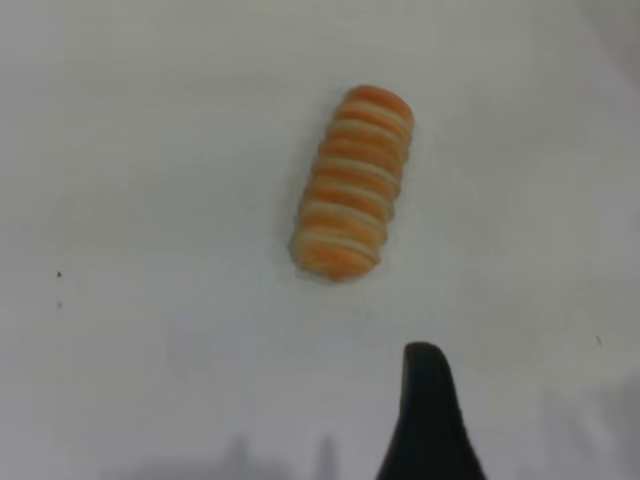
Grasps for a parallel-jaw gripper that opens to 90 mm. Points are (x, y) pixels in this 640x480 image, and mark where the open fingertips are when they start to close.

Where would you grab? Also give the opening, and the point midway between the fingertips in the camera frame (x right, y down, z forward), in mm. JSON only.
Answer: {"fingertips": [[296, 169], [409, 205]], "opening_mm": 86, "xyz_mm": [19, -44, 442]}

